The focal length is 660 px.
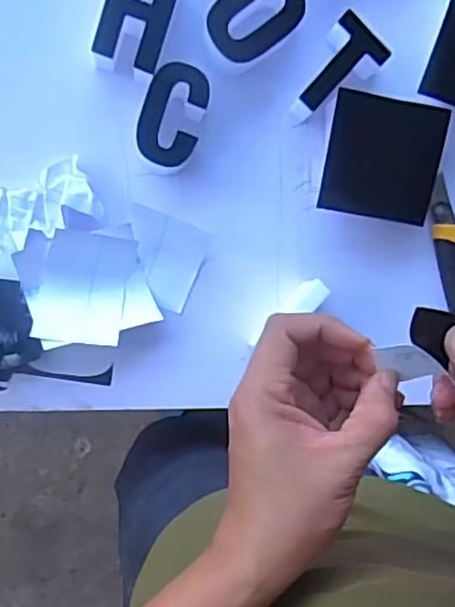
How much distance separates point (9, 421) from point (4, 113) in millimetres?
871

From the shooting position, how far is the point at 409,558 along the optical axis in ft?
1.217

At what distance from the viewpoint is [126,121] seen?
60.2 centimetres

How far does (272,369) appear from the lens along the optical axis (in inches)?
13.03

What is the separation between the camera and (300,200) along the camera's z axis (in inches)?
24.66

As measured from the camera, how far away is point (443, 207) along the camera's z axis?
634 millimetres

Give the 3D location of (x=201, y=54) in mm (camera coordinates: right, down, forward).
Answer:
(-23, -218, 612)

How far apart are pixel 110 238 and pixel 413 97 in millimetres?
294

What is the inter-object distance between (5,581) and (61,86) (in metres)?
1.102

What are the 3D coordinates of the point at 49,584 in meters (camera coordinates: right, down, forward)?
(-0.382, 0.604, 1.348)

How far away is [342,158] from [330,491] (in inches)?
13.90

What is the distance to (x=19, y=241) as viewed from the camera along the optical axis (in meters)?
0.577

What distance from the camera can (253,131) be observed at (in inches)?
24.42

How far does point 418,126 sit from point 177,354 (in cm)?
29.4

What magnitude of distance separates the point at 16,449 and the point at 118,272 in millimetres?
860

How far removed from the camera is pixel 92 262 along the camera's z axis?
0.582 metres

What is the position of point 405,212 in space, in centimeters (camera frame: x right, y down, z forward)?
(16.0, -7.9, 60.4)

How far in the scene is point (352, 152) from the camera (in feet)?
1.938
